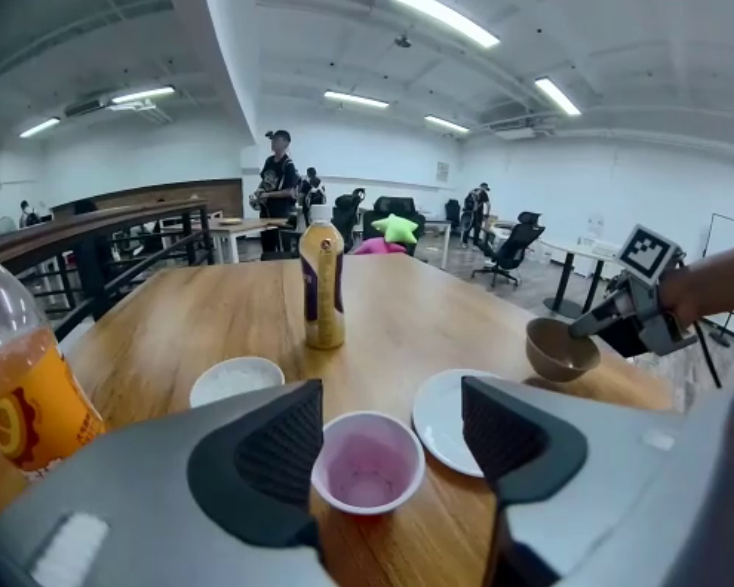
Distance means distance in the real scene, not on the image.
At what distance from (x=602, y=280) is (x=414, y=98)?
5.550 meters

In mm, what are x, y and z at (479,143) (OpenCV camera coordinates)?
(3093, -4240, 4941)

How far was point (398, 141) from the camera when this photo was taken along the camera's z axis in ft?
16.802

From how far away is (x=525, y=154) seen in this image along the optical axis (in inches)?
152.28

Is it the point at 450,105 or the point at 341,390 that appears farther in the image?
the point at 450,105

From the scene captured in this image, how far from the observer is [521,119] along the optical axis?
10.743 feet

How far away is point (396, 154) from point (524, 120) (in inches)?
129.59

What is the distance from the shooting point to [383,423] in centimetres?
16.1

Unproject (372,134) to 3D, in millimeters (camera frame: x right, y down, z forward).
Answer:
(61, -4049, 4870)

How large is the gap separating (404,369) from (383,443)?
6.45 inches

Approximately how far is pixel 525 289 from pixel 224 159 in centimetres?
630.0

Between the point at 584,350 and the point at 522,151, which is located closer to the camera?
the point at 584,350

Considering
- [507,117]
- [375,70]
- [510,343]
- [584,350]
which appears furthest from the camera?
[507,117]

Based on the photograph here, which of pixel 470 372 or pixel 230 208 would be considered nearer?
pixel 470 372

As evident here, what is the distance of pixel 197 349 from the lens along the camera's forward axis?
337 millimetres

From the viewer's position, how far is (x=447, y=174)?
5.975m

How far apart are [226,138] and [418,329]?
5.828m

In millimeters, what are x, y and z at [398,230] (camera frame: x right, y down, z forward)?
(222, -460, 1565)

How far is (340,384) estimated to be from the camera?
11.53 inches

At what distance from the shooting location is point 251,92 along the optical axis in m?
2.533

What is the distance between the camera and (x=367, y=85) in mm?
3442

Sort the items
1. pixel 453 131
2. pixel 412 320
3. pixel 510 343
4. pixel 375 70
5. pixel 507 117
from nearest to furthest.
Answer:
pixel 510 343 < pixel 412 320 < pixel 375 70 < pixel 507 117 < pixel 453 131

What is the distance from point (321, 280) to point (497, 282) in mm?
3275
